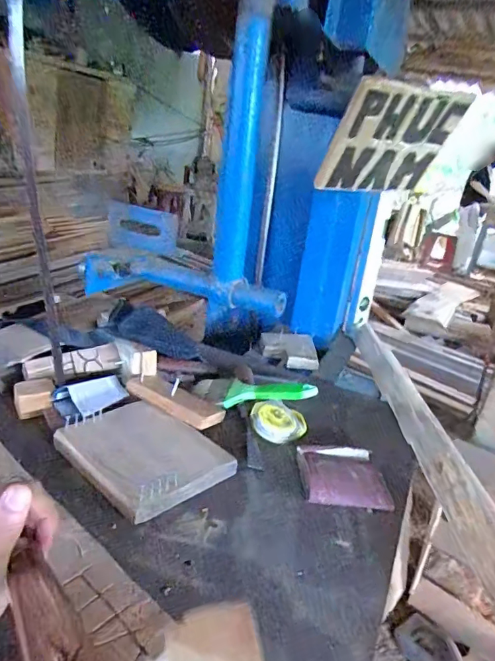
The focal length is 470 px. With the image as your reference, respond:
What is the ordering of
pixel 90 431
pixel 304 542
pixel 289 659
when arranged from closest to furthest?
pixel 289 659
pixel 304 542
pixel 90 431

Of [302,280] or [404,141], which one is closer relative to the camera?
[404,141]

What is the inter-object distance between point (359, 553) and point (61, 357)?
486 mm

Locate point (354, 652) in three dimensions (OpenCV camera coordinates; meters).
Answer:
(0.089, 0.269, 0.390)

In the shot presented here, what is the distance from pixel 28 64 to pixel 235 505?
779 millimetres

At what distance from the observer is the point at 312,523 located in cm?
51.9

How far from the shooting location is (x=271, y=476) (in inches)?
22.78

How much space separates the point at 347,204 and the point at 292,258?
158 mm

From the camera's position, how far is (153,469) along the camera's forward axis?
527 mm

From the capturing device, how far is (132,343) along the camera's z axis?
72.0 cm

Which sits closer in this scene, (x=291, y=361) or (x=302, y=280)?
(x=291, y=361)

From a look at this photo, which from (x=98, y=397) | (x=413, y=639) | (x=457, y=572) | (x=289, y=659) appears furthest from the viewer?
(x=457, y=572)

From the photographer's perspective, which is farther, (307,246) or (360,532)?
(307,246)

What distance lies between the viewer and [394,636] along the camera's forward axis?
47.04 inches

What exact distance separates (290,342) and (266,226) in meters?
0.249

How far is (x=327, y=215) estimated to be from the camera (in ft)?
3.064

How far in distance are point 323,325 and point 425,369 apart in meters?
1.723

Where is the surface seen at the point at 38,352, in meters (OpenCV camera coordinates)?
(-0.311, 0.033, 0.696)

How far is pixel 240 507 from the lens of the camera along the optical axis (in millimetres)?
531

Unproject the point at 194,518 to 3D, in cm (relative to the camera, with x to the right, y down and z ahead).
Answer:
(-5.7, 20.2, 50.4)

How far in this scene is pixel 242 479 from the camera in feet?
1.874

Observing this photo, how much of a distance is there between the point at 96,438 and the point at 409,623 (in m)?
1.063

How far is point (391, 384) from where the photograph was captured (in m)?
0.803
